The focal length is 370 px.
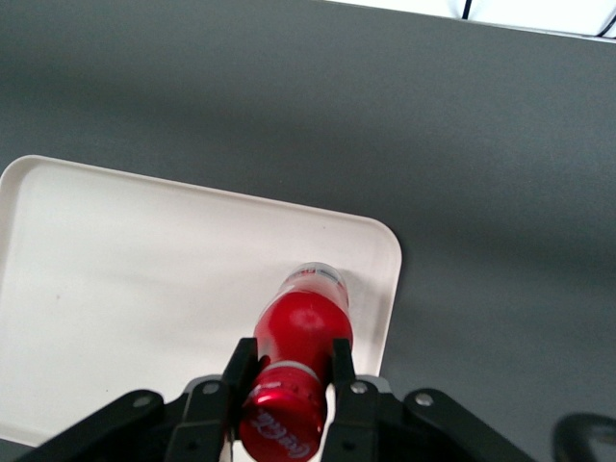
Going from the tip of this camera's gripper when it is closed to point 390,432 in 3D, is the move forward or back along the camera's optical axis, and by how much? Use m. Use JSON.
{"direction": "back", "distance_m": 0.059}

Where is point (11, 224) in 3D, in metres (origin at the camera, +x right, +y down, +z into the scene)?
(-0.292, -0.006, 0.355)

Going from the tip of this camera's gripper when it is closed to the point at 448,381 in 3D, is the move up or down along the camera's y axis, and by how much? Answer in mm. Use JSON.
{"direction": "down", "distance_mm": 79}

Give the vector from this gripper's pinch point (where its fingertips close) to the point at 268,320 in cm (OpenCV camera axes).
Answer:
(-1.0, -1.3, 1.4)

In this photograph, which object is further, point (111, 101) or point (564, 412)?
point (111, 101)

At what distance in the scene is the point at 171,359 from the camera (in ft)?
1.13

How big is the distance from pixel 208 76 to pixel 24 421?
1.224ft

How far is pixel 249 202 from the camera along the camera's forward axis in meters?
0.34

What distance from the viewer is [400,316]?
0.33 metres

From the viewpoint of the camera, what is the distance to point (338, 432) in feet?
0.27

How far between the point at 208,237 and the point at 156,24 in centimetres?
20.7

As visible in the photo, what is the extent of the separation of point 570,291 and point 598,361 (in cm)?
6.4

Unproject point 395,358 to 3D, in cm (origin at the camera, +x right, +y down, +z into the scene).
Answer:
(7.3, 11.3, 32.9)

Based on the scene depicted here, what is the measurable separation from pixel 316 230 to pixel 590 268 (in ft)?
0.78

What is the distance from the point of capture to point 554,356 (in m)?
0.32

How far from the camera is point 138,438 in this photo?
0.10m

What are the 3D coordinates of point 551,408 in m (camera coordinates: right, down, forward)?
(0.206, 0.153, 0.318)

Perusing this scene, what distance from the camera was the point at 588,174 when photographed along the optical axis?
31.6 centimetres

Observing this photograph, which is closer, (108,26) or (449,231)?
(449,231)

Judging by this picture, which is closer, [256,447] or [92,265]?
[256,447]

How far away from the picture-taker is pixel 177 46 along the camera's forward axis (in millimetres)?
345

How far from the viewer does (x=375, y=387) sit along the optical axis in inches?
4.21

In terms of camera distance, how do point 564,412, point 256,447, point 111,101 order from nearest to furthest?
point 256,447, point 564,412, point 111,101

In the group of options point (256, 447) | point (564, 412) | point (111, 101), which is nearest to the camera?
point (256, 447)

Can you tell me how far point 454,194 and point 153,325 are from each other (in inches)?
11.79

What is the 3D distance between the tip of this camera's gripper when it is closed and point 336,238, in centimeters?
18.6

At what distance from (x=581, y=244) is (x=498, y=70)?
16.8 centimetres
